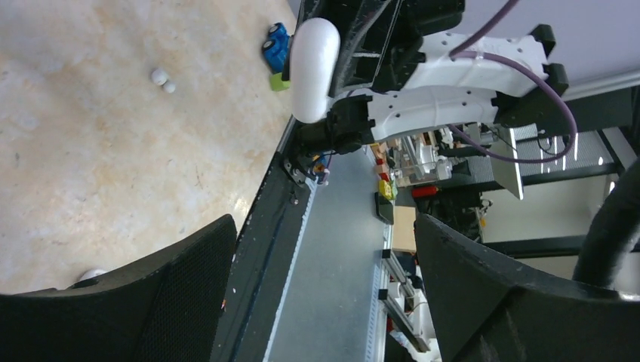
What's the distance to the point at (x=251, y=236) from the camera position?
Roughly 0.461 m from the viewpoint.
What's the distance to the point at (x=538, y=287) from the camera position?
Roughly 0.074 m from the viewpoint.
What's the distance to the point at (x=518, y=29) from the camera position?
Roughly 0.693 m from the viewpoint.
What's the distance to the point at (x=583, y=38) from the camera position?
Roughly 0.680 m from the viewpoint.
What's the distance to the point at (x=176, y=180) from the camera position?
Roughly 0.367 m from the viewpoint.
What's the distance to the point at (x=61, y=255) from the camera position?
Roughly 0.257 m from the viewpoint.
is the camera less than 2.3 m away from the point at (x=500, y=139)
Yes.
